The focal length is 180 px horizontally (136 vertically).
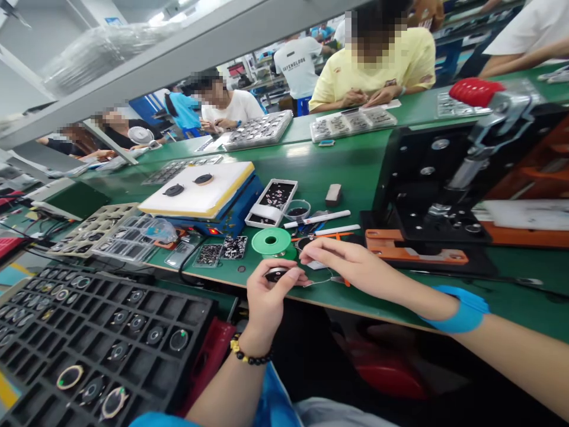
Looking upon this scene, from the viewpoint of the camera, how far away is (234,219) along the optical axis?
40.5 centimetres

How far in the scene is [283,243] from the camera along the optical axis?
1.074 ft

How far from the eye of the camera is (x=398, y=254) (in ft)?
1.035

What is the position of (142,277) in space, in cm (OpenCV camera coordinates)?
(-57.0, 34.2, 66.8)

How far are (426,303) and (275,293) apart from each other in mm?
164

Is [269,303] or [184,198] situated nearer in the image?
[269,303]

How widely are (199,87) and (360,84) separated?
2.419 feet

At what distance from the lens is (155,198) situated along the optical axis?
39.5 cm

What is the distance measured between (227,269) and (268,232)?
5.70 inches

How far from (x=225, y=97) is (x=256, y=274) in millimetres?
1241

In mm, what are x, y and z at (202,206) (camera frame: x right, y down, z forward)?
(-162, -19, 346)

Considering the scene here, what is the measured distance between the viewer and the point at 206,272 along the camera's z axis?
0.382 metres

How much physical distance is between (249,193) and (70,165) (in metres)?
1.226

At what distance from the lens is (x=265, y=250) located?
324 millimetres

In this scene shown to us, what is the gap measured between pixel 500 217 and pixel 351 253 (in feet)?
0.882

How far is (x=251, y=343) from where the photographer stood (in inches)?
9.86

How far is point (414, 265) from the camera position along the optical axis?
0.315 metres

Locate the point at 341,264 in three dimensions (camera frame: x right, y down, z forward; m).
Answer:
(0.067, 0.082, 0.237)

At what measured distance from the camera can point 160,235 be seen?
0.431m
